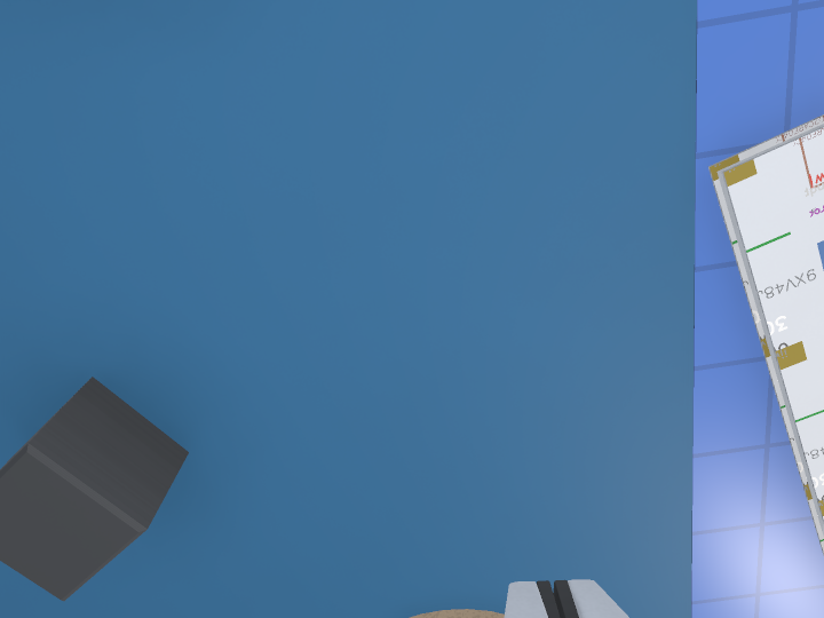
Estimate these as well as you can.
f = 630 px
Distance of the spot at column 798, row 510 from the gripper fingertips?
around 15.1 centimetres
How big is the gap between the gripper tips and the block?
around 12.3 centimetres
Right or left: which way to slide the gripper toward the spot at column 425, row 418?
left
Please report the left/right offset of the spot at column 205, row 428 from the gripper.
left 9.0 centimetres
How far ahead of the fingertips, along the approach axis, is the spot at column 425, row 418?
around 8.8 centimetres
